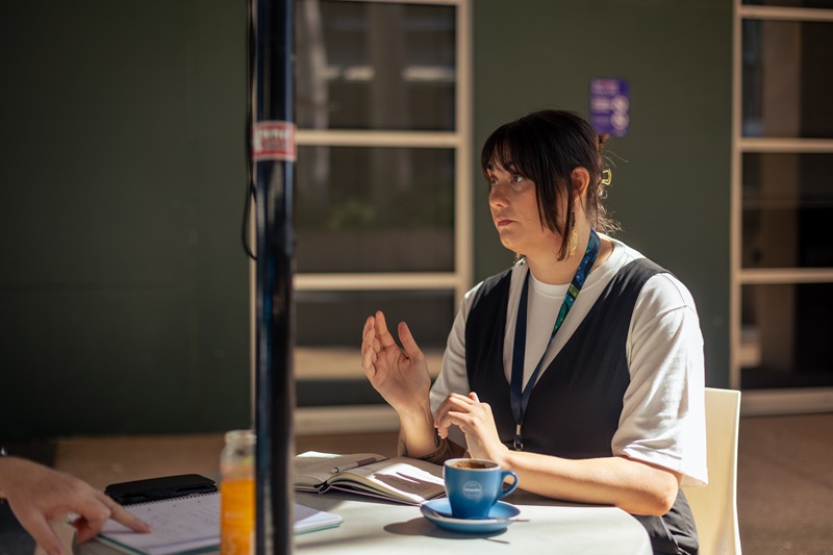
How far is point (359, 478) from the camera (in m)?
1.567
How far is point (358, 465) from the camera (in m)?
1.627
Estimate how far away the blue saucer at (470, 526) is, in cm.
130.4
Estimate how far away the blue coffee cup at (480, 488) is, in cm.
129.8
